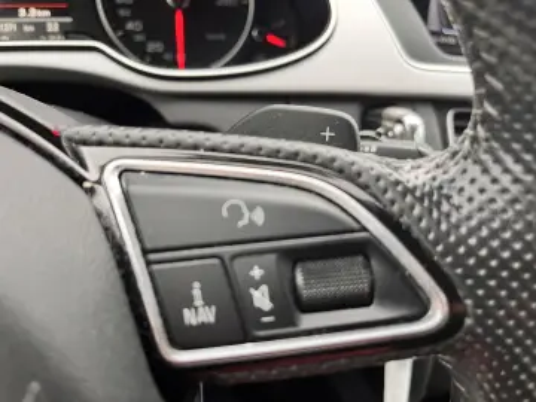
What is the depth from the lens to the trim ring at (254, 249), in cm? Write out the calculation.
Opposite edges: (145, 313), (432, 277)
True size across the line of sight: about 6.2 cm
Size in the image = sqrt((432 - 145)^2 + (313 - 277)^2) = 289 px
Focal length: about 400 px
Distance = focal length * true size / size in the image = 400 * 6.2 / 289 = 8.6 cm
